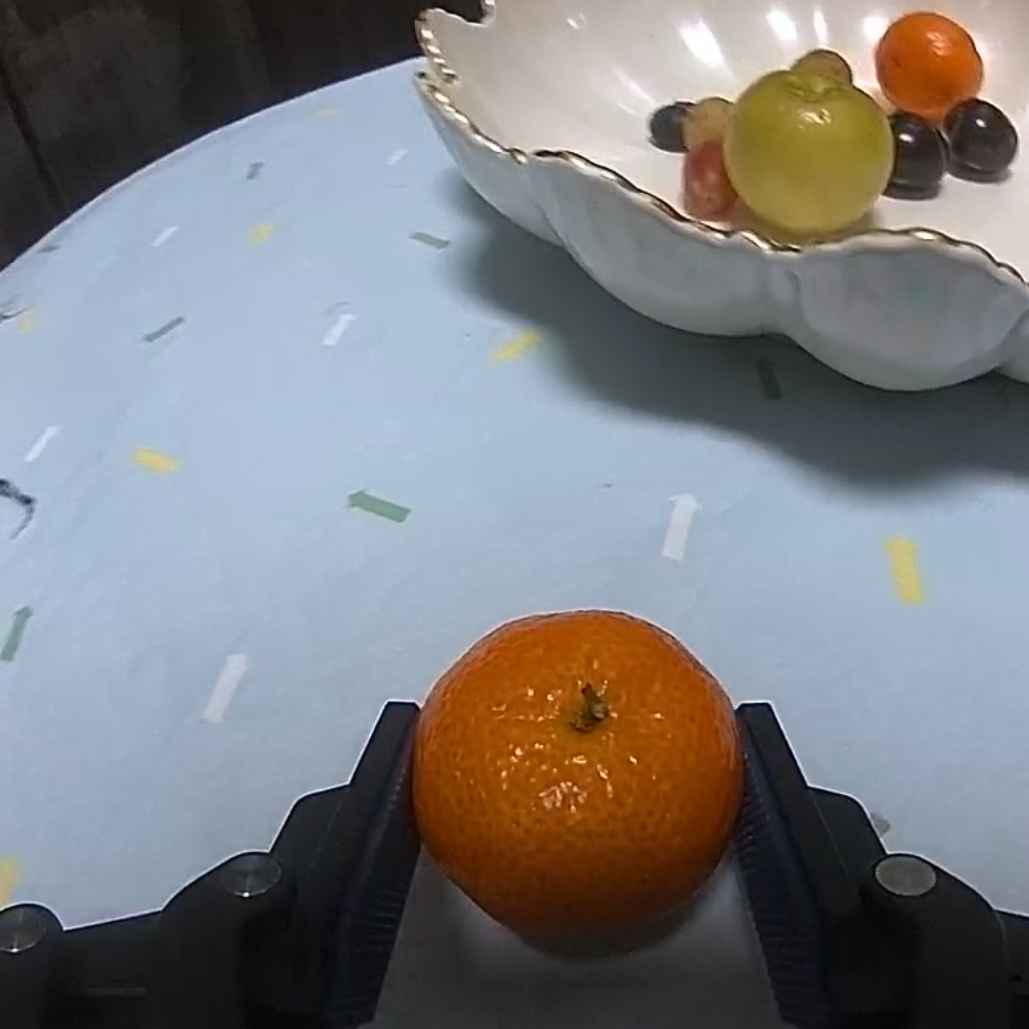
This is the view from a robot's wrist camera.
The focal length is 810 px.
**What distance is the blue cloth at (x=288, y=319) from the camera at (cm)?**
22.7

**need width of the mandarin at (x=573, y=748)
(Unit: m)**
0.042

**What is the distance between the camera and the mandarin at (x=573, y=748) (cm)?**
9.3

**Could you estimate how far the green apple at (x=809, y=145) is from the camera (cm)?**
18.6

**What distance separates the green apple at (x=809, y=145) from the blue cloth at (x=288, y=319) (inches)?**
6.1

